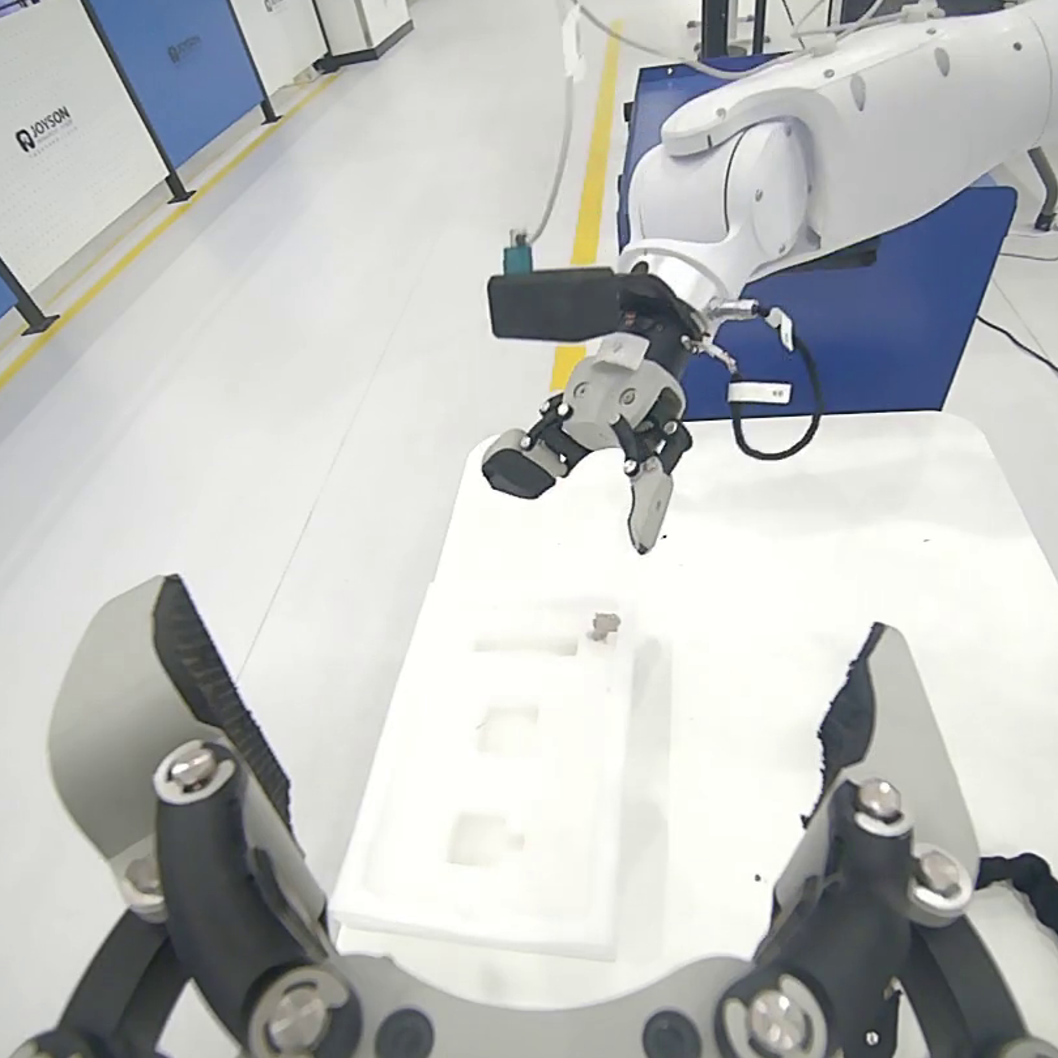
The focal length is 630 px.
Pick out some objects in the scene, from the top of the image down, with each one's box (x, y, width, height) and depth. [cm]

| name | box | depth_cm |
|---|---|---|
| blue partition panel | [622, 67, 394, 354] | 71.0 |
| white foam tray | [330, 590, 305, 369] | 47.7 |

